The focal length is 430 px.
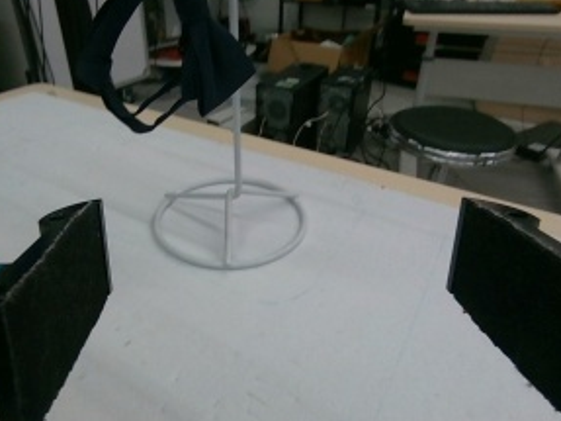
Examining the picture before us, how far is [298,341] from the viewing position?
0.900 feet

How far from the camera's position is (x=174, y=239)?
1.159ft

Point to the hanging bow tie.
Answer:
[206,57]

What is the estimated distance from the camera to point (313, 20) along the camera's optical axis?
120.84 inches

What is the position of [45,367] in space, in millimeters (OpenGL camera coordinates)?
(-40, -27, -69)

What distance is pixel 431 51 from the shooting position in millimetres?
1681

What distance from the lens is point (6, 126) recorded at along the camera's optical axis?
0.549 meters

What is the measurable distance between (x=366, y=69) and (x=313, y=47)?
67.1 cm

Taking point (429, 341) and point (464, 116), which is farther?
point (464, 116)

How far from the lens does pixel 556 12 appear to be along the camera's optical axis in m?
1.388

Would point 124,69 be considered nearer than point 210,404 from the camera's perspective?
No

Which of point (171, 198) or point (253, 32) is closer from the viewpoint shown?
point (171, 198)

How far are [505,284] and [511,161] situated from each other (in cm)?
215.8

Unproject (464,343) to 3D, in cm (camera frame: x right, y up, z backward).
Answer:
(11.4, -8.4, -28.1)

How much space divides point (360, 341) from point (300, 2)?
314.0cm

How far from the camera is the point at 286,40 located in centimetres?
257.5

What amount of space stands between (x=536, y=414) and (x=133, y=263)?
0.895 feet

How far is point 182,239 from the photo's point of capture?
0.354m
